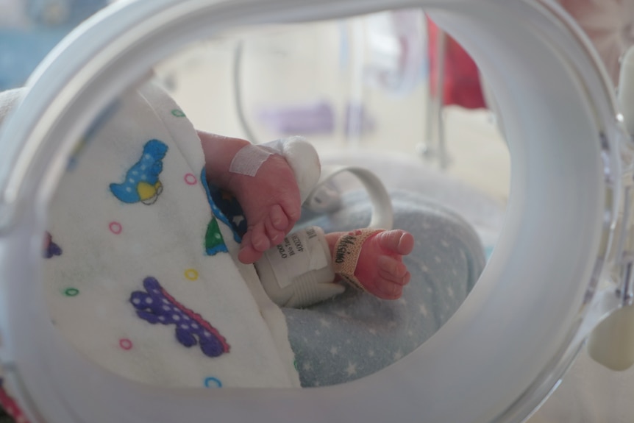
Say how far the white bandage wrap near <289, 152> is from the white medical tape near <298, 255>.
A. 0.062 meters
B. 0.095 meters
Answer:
A
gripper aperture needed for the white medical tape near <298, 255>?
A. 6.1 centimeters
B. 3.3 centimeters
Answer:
B
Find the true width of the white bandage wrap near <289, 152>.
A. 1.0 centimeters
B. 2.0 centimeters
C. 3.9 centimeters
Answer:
C
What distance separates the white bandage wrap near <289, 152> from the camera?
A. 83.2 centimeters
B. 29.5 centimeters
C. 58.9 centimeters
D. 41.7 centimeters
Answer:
C
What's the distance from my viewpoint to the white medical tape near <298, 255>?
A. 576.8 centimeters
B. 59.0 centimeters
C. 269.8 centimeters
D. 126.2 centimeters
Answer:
B
